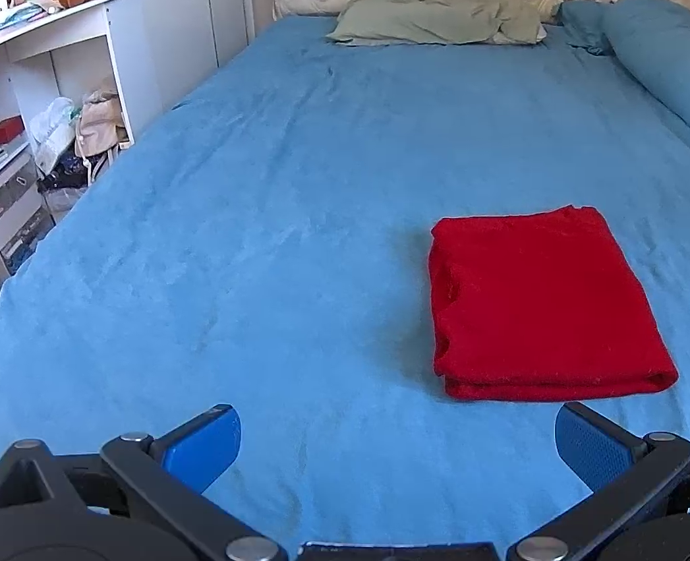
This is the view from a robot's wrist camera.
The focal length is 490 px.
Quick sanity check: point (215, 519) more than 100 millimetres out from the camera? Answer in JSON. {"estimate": false}
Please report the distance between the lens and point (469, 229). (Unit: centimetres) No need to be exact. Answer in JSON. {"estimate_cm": 59}
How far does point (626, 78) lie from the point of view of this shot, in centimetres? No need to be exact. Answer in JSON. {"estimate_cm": 107}
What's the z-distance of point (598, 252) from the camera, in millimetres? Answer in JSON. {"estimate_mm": 537}
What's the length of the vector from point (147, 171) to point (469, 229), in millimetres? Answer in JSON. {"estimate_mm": 542}
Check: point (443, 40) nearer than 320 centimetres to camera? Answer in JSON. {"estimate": true}
